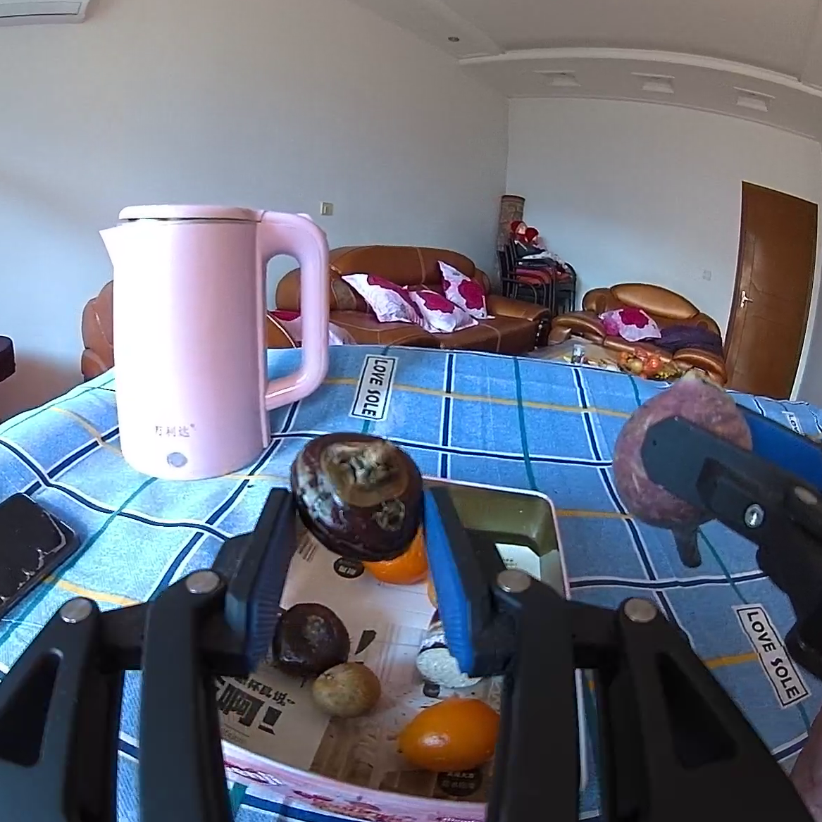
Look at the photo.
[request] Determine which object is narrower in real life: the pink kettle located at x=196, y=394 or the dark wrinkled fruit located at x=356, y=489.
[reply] The dark wrinkled fruit.
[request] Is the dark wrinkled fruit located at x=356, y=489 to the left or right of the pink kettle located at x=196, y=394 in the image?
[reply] Right.
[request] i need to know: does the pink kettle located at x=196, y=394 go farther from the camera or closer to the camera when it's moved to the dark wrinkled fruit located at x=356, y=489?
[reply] Closer.
